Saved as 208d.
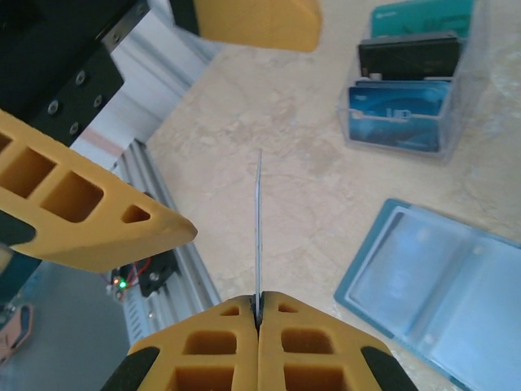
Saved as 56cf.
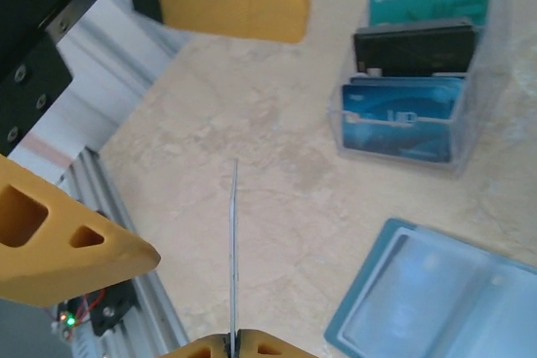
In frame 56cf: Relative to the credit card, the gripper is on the left.
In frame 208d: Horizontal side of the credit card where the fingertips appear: left
